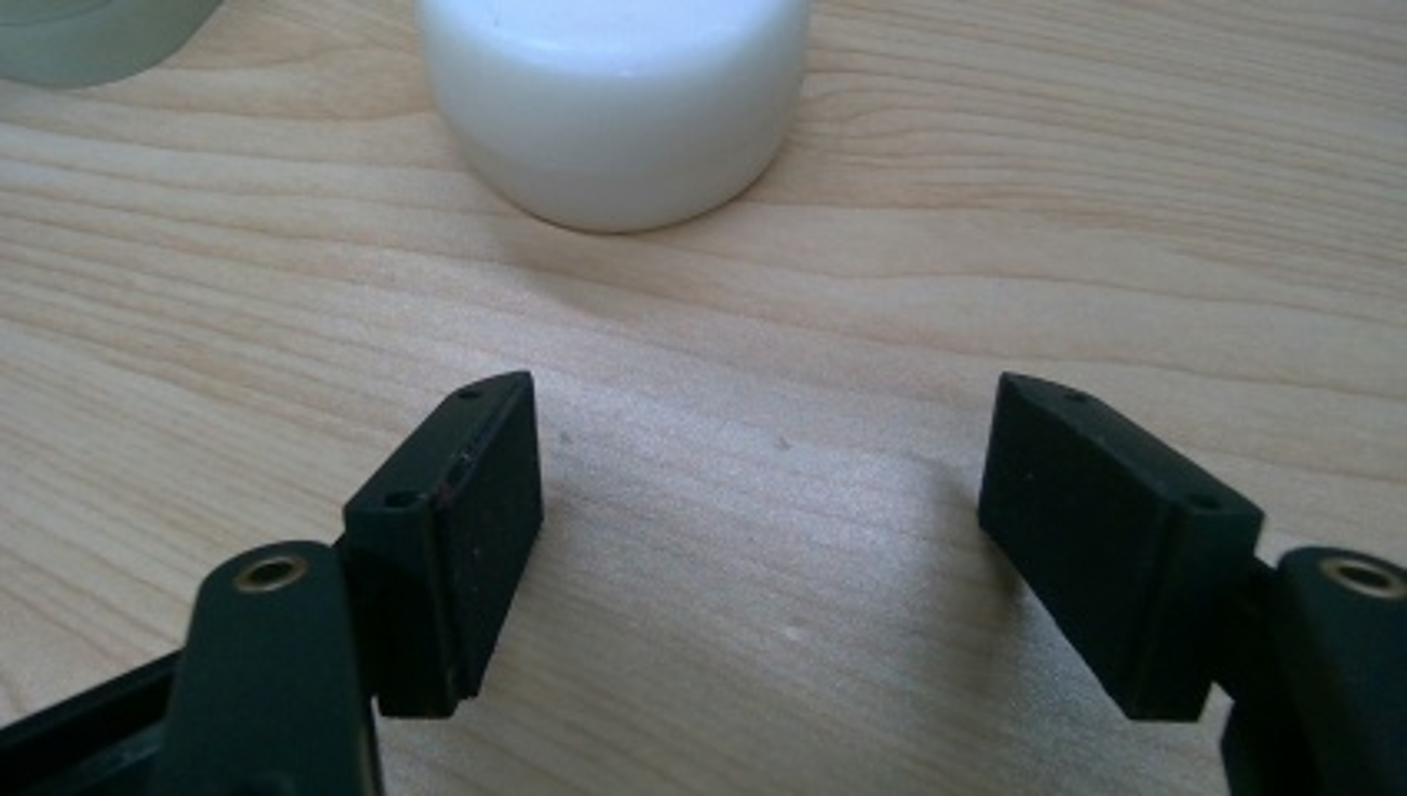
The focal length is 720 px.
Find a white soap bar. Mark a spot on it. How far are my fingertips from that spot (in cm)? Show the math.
Where the fingertips would meet: pixel (759, 439), depth: about 11.2 cm
White soap bar: pixel (612, 101), depth: about 10.5 cm
Forward = object depth - fingertip depth = 10.5 - 11.2 = -0.7 cm
Right of the fingertips: about -2.2 cm
Down from the fingertips: about -5.0 cm
Straight-line distance = sqrt(forward^2 + right^2 + down^2) = sqrt((-0.7)^2 + (-2.2)^2 + (-5.0)^2) = 5.5 cm
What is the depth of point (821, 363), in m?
0.120
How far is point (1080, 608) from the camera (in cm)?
7.4
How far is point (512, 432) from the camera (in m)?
0.083
